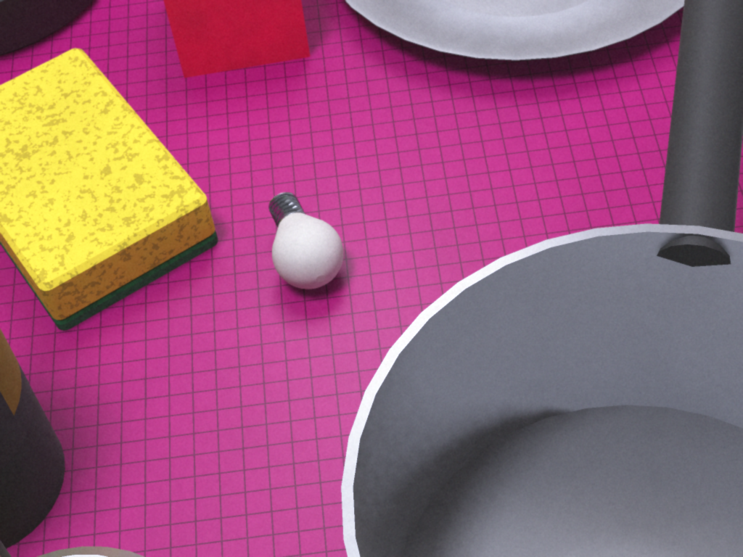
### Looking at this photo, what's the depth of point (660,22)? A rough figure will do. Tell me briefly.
Depth: 55 cm.

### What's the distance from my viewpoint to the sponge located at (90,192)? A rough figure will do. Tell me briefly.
Close to 51 cm.

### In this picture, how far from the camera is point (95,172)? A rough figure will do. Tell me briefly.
51 cm, roughly.

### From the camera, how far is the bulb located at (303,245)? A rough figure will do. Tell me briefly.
It's roughly 49 cm from the lens.

